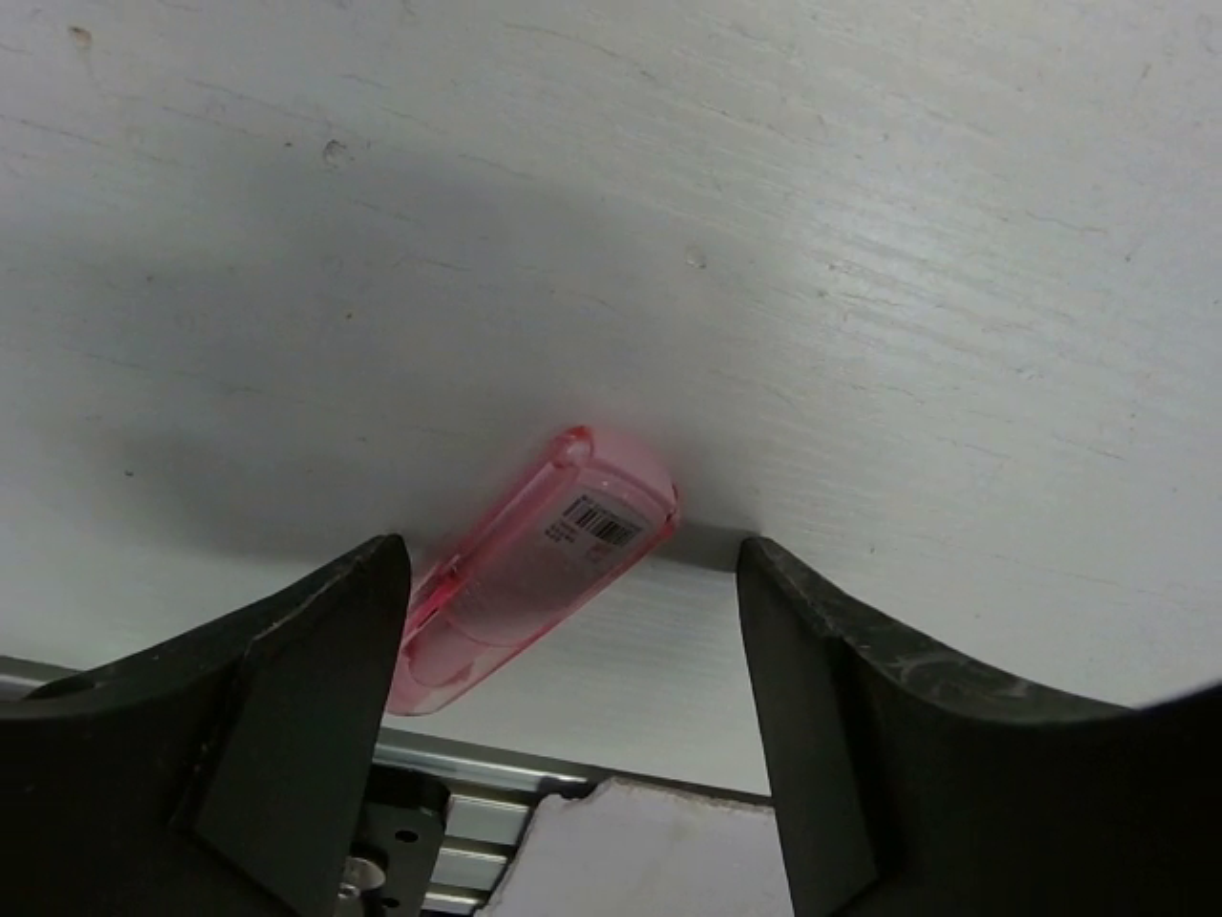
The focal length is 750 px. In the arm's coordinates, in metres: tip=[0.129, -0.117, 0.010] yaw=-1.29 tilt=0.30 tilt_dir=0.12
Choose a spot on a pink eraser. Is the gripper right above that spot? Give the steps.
Pink eraser: at (592, 507)
Where the gripper would land: (569, 549)
Offset right in the picture ~ 0.004 m
Offset up in the picture ~ 0.022 m
Picture right, in the arm's axes = (cos(yaw), sin(yaw)) = (cos(-1.29), sin(-1.29)) = (0.277, -0.961)
Picture up, in the arm's axes = (-sin(yaw), cos(yaw)) = (0.961, 0.277)
Move = offset right * picture right + offset up * picture up = 0.004 * (0.277, -0.961) + 0.022 * (0.961, 0.277) = (0.022, 0.002) m
New position = tip + move = (0.129, -0.117) + (0.022, 0.002) = (0.151, -0.115) m
Length of the move = sqrt(0.022**2 + 0.002**2) = 0.022 m
Lined up (within 0.02 m)? 0.022 >= 0.02, so no
